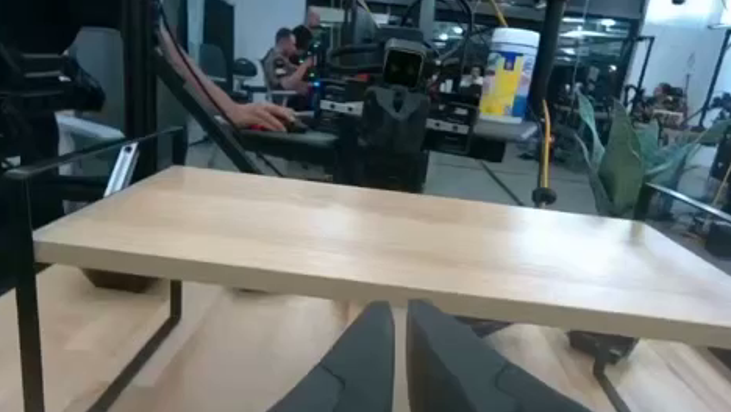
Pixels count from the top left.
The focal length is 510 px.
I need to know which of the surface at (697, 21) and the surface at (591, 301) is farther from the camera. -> the surface at (697, 21)
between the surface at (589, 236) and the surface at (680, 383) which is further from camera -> the surface at (680, 383)
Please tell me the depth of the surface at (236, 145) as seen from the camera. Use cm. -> 74.7 centimetres
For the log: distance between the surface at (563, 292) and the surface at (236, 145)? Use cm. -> 58.1 centimetres
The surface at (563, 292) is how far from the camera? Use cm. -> 26.3 centimetres
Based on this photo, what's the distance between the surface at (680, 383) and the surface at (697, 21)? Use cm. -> 447.9 centimetres
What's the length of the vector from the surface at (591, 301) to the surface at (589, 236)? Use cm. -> 12.4 centimetres
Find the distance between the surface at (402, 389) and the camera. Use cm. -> 42.0 centimetres
